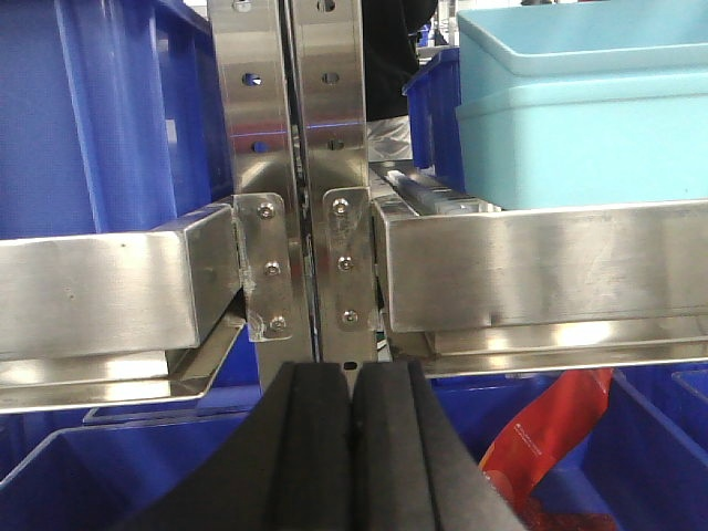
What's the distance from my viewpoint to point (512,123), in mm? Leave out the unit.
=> 424
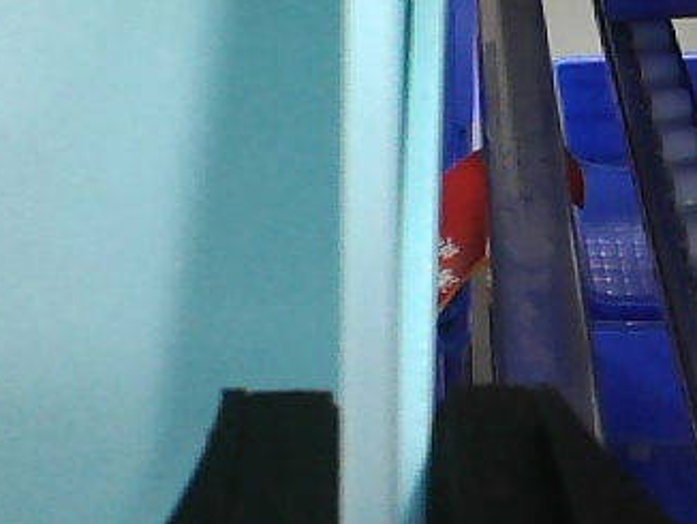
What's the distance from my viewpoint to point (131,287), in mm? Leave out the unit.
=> 231
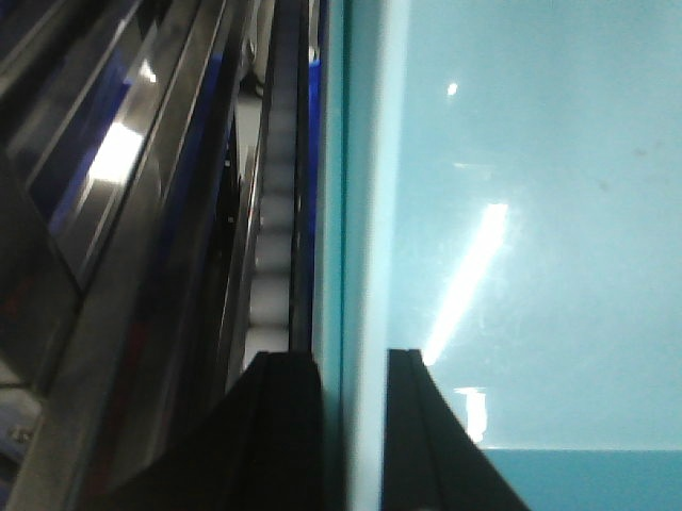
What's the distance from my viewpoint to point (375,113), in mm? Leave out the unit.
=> 93
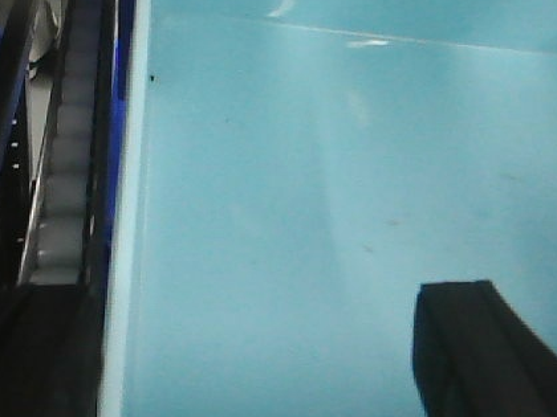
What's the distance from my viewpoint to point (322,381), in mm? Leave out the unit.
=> 274
